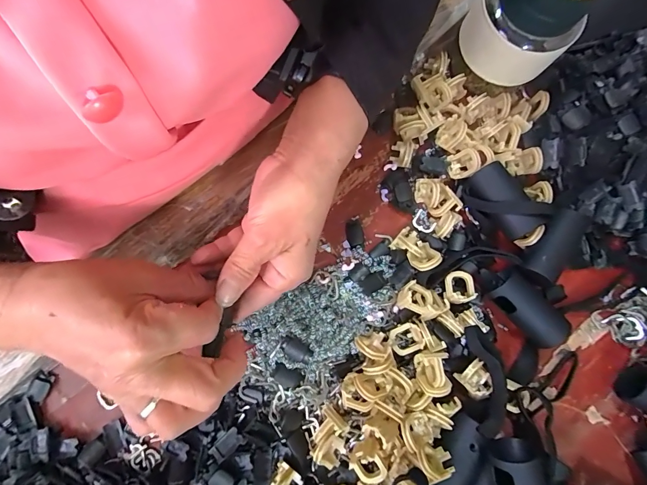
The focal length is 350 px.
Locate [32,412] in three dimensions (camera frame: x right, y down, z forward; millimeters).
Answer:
(-213, 125, 255)

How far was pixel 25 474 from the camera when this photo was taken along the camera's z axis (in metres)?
0.240

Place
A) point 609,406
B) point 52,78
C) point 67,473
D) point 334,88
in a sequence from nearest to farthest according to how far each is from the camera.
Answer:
point 52,78, point 334,88, point 67,473, point 609,406

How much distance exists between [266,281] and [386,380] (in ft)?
0.383

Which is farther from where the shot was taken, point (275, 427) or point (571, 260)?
point (571, 260)

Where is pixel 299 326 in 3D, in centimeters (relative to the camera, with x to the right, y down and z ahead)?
(-1.9, 6.4, 26.5)

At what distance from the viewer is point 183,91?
14.2 cm

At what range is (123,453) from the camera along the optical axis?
25.8 centimetres

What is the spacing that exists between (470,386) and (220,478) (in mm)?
194

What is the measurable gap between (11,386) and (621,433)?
0.470 m

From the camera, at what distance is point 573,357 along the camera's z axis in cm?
28.4

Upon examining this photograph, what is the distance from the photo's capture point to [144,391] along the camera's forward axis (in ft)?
0.566

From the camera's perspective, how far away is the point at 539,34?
0.240 meters

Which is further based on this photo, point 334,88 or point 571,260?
point 571,260

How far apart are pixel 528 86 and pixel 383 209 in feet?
0.561

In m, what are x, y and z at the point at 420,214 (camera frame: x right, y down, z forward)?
(0.083, -0.024, 0.297)

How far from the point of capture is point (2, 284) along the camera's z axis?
16.8 cm

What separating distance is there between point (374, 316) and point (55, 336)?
19.9 centimetres

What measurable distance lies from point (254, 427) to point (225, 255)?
130 millimetres

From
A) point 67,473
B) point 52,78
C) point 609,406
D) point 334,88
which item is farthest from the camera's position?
point 609,406

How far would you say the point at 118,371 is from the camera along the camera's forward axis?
0.164 m

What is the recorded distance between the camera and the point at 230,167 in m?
0.284

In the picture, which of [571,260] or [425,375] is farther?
[571,260]
